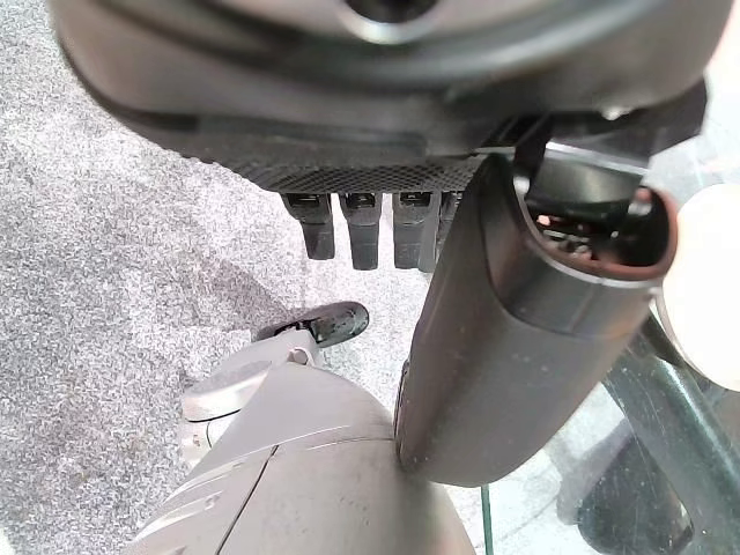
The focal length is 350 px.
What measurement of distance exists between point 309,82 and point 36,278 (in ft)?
2.181

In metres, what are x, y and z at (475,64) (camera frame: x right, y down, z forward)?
(0.011, -0.028, 0.042)

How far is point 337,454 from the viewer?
5.10 inches

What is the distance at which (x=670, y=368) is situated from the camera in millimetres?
355

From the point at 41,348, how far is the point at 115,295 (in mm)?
114

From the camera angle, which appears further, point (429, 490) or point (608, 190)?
point (429, 490)

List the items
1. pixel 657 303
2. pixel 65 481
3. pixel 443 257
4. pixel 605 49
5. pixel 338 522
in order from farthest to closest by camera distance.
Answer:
pixel 65 481 → pixel 657 303 → pixel 338 522 → pixel 443 257 → pixel 605 49

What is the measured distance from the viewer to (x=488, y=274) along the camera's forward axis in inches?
2.21

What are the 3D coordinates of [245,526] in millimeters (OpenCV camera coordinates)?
(-42, 70, 107)

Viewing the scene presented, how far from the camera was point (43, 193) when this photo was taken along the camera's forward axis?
0.511 metres

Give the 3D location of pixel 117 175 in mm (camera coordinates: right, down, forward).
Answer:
(-412, -184, 539)

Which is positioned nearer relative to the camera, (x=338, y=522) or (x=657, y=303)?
(x=338, y=522)

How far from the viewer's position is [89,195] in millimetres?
527

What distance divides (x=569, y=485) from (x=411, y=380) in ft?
2.494

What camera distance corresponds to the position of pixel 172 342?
21.02 inches

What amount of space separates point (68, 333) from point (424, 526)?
60.9 centimetres

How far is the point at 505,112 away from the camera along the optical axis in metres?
0.051

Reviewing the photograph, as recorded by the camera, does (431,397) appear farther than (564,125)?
Yes

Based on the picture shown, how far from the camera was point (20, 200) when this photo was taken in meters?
0.502

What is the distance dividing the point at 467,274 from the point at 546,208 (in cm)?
1.8

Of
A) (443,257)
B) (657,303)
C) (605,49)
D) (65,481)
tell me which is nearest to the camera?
(605,49)

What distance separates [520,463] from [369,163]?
0.241 ft

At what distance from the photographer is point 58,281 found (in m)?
0.504
